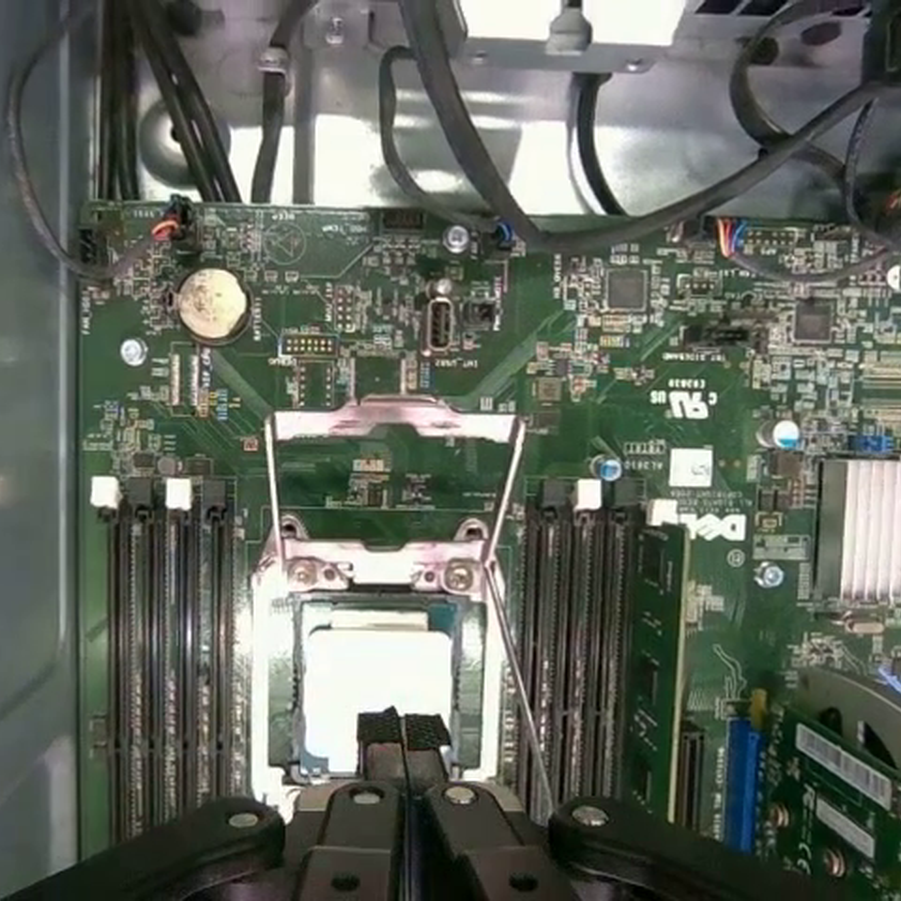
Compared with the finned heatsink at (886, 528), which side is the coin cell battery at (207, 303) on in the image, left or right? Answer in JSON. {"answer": "left"}
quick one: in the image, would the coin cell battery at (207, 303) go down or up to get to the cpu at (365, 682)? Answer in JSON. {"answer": "down"}
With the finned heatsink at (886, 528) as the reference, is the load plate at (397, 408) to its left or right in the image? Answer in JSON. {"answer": "left"}
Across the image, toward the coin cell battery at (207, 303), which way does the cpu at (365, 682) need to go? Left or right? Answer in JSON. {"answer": "left"}
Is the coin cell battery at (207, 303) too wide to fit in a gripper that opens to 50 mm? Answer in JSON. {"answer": false}
